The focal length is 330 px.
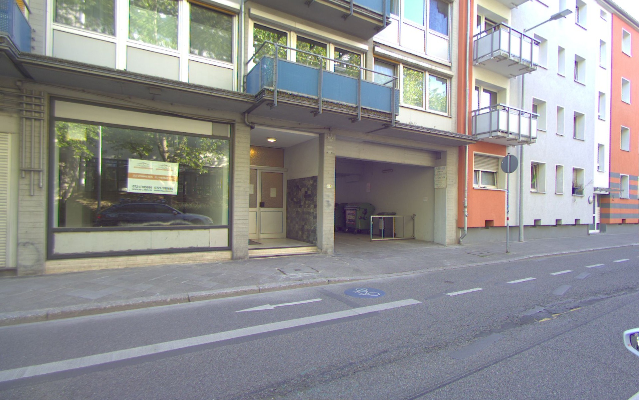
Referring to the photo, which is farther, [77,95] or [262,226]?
[262,226]

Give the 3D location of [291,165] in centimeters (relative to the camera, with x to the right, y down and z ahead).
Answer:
(-104, -121, 1116)

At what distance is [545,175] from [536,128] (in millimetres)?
2191

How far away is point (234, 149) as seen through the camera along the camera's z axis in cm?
814

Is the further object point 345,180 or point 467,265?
point 345,180

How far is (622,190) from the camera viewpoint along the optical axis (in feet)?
65.9

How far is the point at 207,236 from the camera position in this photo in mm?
7928

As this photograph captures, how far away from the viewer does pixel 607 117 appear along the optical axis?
61.5 feet

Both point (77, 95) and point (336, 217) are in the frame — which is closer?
point (77, 95)

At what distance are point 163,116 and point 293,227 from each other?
5437mm

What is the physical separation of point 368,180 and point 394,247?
20.2ft

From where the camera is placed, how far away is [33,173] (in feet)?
20.4

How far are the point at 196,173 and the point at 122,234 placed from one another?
540cm

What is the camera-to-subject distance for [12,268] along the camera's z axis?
6115 millimetres

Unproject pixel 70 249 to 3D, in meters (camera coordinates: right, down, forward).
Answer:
(-5.08, 0.91, 6.63)

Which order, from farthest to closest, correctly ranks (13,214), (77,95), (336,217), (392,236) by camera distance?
(336,217)
(392,236)
(77,95)
(13,214)

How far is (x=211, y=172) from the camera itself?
970 centimetres

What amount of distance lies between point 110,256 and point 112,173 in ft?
46.6

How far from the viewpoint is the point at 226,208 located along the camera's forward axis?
26.6ft

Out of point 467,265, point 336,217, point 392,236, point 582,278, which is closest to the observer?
point 582,278

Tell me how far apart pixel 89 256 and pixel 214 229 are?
100 inches

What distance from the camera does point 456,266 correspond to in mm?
8408

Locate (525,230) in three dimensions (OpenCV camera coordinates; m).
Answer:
(9.22, 1.24, 14.86)
